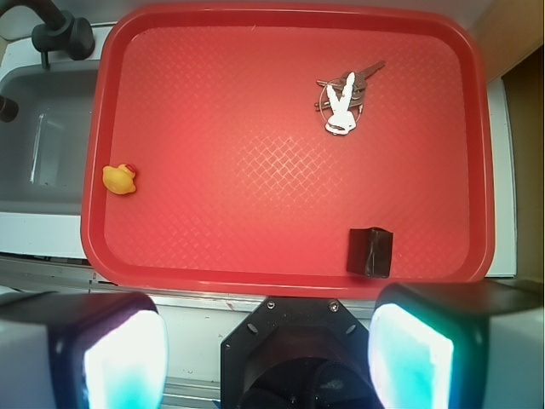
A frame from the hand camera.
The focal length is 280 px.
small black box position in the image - 370,252
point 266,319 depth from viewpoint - 265 mm
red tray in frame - true
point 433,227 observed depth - 281 mm
